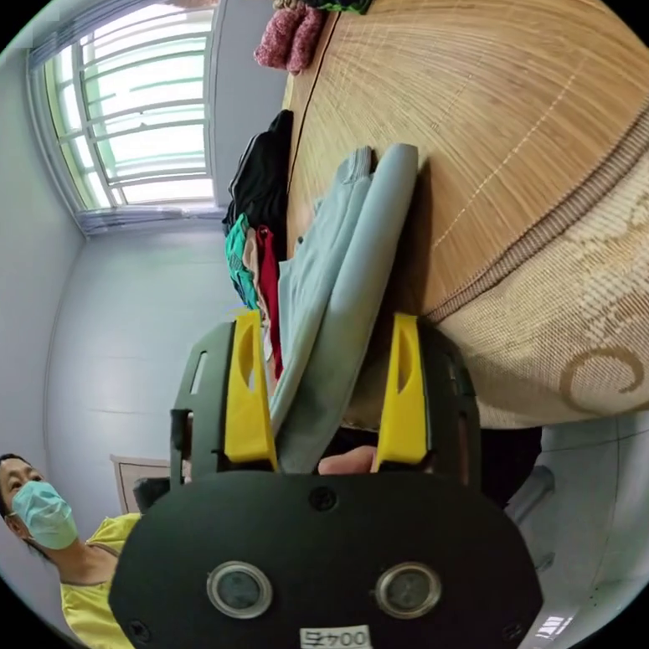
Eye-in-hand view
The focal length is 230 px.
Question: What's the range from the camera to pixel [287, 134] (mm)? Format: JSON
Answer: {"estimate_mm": 1055}

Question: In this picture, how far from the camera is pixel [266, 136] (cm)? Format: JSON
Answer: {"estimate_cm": 102.9}

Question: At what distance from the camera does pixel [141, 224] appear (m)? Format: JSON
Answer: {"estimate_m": 3.123}

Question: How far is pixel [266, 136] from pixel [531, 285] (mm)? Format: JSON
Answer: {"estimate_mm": 1448}

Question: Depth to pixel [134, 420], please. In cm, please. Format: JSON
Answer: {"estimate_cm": 236.9}

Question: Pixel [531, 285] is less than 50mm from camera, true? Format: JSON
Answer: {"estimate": false}

